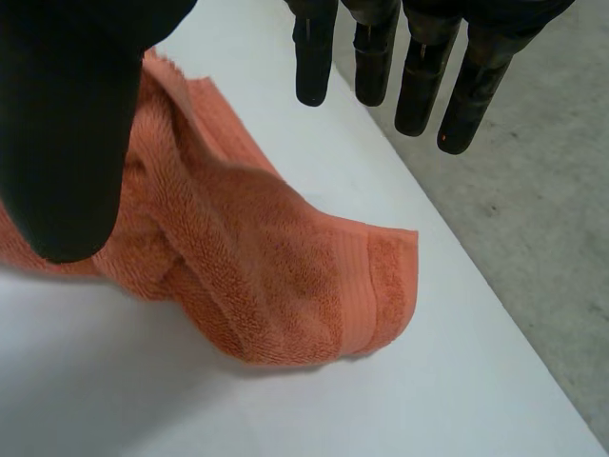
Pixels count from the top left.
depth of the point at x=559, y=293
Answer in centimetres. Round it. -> It's about 57 cm away.
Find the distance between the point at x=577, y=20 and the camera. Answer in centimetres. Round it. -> 53 cm from the camera.
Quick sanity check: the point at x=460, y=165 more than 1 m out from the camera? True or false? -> false
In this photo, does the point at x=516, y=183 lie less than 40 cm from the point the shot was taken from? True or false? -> false
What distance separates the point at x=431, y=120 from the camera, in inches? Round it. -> I'd estimate 26 in.
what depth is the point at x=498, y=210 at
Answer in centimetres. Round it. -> About 61 cm.
